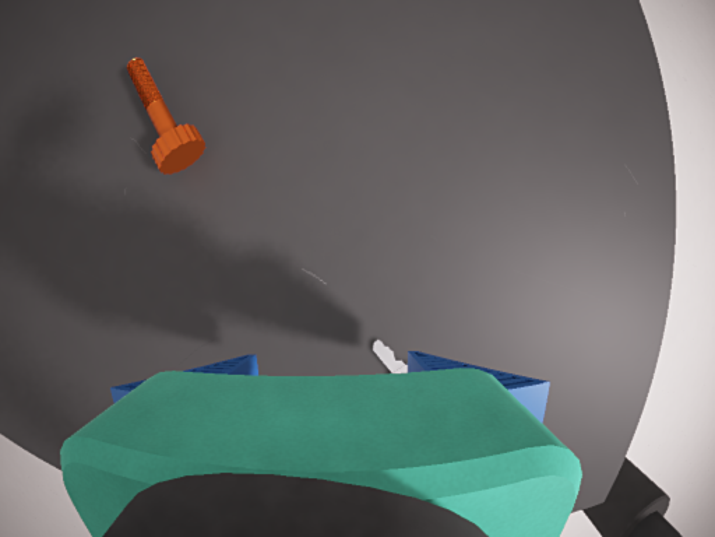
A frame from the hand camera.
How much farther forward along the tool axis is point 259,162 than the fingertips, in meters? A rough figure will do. 0.02 meters
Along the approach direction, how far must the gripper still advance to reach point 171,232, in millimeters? 26 millimeters
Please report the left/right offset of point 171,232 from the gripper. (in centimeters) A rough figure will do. left by 10 centimeters
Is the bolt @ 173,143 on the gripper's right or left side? left
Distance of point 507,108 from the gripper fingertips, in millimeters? 173 millimeters
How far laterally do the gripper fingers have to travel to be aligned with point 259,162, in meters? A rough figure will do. left by 0.04 meters
